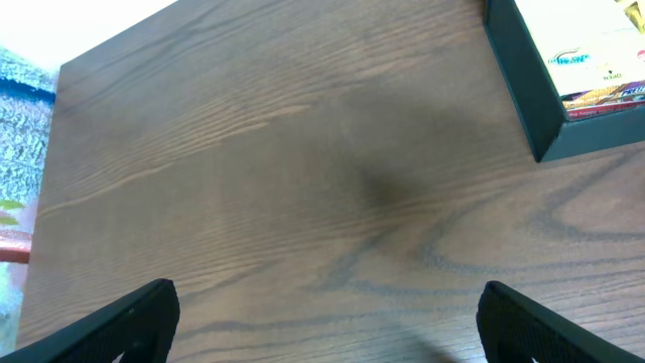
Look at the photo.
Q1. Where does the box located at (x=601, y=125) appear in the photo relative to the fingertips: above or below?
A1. In the photo, the box located at (x=601, y=125) is above the fingertips.

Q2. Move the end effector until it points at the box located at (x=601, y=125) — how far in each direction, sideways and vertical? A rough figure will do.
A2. To line the gripper up with the box located at (x=601, y=125), it should move 22 centimetres right and 0 centimetres up.

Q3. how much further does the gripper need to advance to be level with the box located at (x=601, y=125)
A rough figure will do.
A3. Ignoring sideways offset, the box located at (x=601, y=125) is ahead of the fingertips along the approach axis by 18 centimetres.

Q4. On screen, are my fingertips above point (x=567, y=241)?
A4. No.

